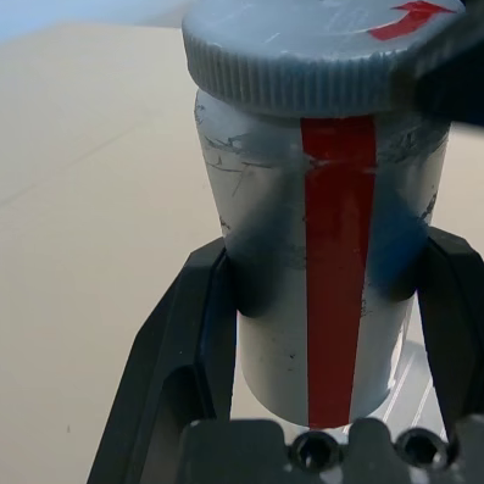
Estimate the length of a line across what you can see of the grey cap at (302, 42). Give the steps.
True size ≈ 4.0 cm
Edges: (184, 42), (416, 42)
Size in the image = 416 - 184 = 232 px
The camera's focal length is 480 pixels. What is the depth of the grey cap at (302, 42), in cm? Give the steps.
Distance = focal length · true size / size in the image = 480 · 4.0 / 232 = 8.3 cm
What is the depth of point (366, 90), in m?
0.075
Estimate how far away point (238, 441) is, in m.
0.060
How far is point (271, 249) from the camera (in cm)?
9.8
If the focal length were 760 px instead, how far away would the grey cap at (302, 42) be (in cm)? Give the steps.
Distance = focal length · true size / size in the image = 760 · 4.0 / 232 = 13.1 cm
